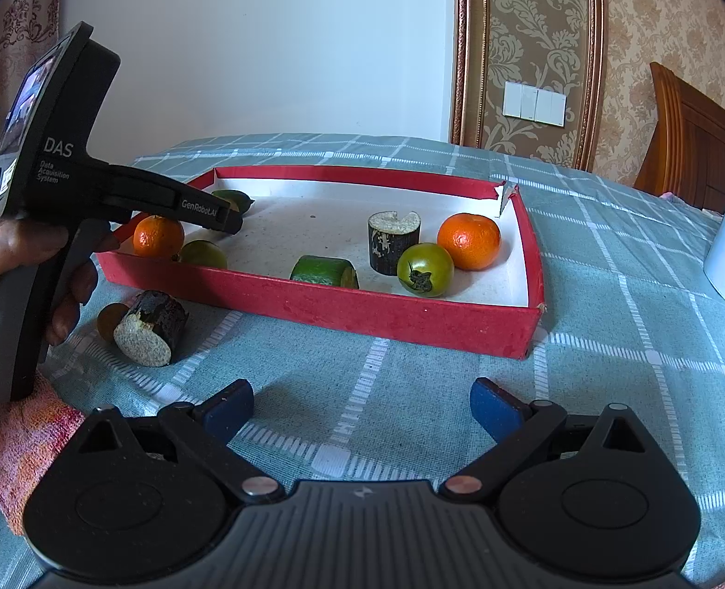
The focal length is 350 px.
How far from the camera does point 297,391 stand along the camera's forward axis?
0.516ft

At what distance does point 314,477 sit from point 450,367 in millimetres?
86

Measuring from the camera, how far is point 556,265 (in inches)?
9.84

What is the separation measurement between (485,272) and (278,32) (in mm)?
852

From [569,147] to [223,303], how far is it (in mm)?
919

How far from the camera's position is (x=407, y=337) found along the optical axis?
17.8 cm

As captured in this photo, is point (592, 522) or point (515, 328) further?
point (515, 328)

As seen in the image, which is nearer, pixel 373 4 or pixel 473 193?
pixel 473 193

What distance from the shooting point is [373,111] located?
81.1cm

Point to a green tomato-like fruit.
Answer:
(424, 270)

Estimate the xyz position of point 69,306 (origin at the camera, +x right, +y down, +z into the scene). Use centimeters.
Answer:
(-16.2, 0.6, 14.1)

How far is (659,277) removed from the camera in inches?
9.49

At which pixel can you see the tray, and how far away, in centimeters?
[389, 312], 16.9 centimeters

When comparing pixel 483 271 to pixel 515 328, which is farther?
pixel 483 271

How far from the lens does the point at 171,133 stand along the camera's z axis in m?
0.842

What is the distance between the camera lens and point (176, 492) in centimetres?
4.8

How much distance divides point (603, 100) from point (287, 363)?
104.5 centimetres

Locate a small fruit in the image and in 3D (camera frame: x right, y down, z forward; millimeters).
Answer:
(109, 319), at (-153, 14, 168)

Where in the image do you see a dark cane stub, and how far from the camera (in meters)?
(394, 242), 0.218 meters

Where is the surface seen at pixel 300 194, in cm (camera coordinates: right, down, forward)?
(-6.3, -10.2, 34.1)

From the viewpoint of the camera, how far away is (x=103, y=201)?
126 mm
